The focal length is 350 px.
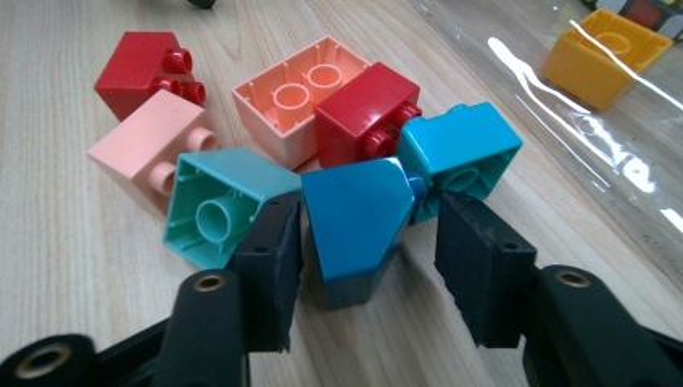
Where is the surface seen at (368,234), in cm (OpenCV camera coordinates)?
(0.6, 0.9, 7.8)

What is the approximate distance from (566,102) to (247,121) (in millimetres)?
137

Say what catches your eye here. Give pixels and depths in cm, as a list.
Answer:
- mint block (218, 207): 10.8 cm
- turquoise block (463, 149): 9.1 cm
- dark blue block (355, 221): 8.0 cm
- yellow block (604, 55): 14.0 cm

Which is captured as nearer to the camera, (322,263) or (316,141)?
(322,263)

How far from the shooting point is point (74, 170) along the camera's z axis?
139 millimetres

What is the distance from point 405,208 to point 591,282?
0.038 m

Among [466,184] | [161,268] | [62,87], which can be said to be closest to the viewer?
[466,184]

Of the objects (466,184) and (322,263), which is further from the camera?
(466,184)

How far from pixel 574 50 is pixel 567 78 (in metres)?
0.012

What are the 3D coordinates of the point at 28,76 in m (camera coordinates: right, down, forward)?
(-0.150, -0.056, 0.167)

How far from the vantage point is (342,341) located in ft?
0.346

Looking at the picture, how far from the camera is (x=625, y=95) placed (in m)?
0.155

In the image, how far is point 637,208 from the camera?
12.7 cm

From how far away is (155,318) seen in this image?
0.359 feet

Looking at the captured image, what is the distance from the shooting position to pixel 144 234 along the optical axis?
124 mm

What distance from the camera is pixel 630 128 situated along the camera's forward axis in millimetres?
146

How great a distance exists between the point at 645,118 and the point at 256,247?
0.566ft

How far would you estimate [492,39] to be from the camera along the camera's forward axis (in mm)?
177
